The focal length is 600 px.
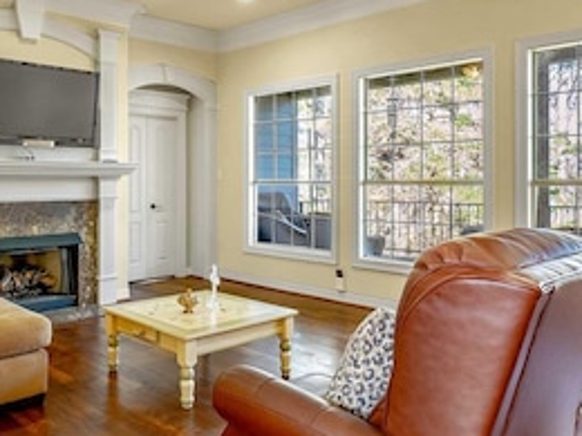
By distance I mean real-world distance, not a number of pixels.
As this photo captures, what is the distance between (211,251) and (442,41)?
11.3ft

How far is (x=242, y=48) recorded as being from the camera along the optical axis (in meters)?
6.52

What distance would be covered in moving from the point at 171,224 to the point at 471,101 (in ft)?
12.1

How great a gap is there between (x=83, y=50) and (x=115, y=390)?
127 inches

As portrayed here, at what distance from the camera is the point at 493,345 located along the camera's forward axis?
117cm

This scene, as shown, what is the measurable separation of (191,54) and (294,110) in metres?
1.36

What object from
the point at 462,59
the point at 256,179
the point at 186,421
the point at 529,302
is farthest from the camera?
the point at 256,179

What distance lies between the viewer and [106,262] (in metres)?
5.34

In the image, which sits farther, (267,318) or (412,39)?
(412,39)

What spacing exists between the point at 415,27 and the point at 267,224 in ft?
8.32

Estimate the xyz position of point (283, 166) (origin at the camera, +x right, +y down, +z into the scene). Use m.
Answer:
(-0.13, -0.56, 6.41)

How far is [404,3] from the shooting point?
5.25 metres

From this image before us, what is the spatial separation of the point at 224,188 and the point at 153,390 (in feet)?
12.2

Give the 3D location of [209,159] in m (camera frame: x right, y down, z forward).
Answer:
(-0.99, -0.69, 6.88)

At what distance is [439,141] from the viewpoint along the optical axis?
17.1ft

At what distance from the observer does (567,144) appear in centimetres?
459

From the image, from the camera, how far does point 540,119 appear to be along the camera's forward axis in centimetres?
470

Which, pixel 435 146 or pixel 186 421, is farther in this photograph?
pixel 435 146

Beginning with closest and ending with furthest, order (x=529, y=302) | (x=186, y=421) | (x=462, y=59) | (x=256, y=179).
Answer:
1. (x=529, y=302)
2. (x=186, y=421)
3. (x=462, y=59)
4. (x=256, y=179)

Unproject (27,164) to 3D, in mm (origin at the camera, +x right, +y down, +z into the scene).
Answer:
(-2185, -446, 4651)

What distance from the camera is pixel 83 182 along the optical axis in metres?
5.21

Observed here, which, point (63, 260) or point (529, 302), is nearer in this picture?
point (529, 302)

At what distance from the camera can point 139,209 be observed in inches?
263
